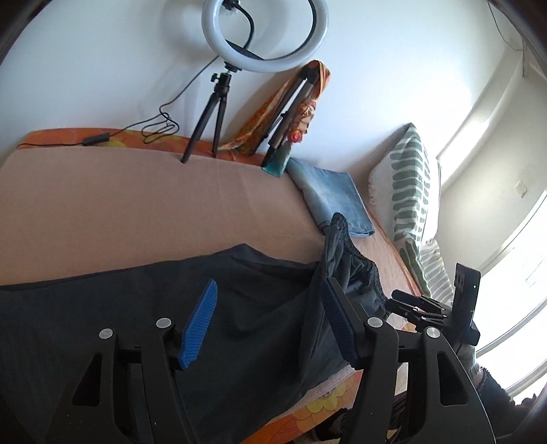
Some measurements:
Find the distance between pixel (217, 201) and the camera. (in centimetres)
38.6 cm
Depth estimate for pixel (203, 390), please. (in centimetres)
17.0 cm
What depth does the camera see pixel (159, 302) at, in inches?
8.3 in
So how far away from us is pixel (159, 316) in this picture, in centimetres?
20.2 cm
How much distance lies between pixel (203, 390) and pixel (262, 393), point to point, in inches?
2.8 in
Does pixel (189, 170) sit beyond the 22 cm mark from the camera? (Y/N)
Y
